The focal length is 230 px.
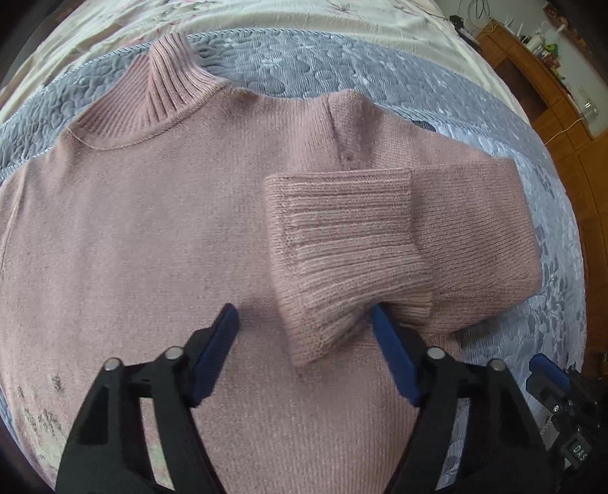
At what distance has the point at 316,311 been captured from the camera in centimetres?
11.2

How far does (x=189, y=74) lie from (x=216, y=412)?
25.0cm

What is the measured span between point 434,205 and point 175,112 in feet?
0.67

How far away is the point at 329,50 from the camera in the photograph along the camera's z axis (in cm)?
19.9

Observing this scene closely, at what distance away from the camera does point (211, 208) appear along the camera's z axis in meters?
0.13

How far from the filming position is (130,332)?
102 millimetres

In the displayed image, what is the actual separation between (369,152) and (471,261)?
0.10m

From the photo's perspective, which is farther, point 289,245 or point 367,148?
point 367,148

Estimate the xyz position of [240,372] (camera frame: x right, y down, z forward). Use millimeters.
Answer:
(-35, 67, 111)

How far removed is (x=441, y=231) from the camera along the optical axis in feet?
0.44

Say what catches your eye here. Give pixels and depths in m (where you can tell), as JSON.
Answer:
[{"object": "wooden cabinet", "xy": [550, 76]}, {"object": "ribbed cuff", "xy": [342, 236], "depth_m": 0.125}, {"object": "pink knit turtleneck sweater", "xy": [151, 227], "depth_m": 0.122}, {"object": "grey quilt", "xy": [380, 76], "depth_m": 0.196}]

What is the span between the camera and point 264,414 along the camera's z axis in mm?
106

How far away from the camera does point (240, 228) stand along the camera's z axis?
0.13m

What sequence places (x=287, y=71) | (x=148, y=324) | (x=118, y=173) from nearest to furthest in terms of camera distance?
(x=148, y=324)
(x=118, y=173)
(x=287, y=71)

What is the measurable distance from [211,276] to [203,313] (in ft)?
0.07

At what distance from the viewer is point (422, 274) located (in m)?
0.12

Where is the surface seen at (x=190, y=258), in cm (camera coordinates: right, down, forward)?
(-6.5, 0.5, 12.2)

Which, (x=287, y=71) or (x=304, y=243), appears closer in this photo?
(x=304, y=243)
